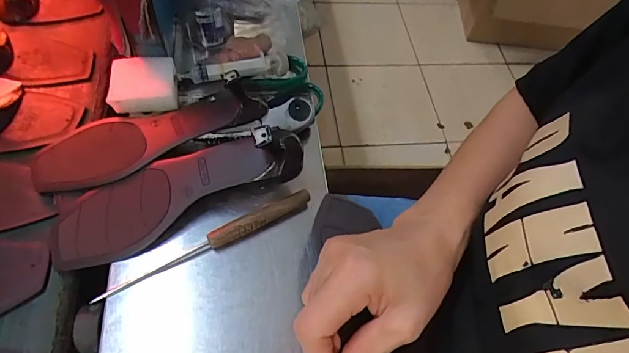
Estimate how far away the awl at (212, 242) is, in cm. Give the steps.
Edges: (89, 304), (309, 193)
Physical size ≈ 21.6 cm
Apparent size = √((309 − 89)² + (304 − 193)²) = 246 px
Focal length ≈ 410 px
Depth = focal length × physical size ÷ apparent size = 410 × 21.6 ÷ 246 = 36.0 cm
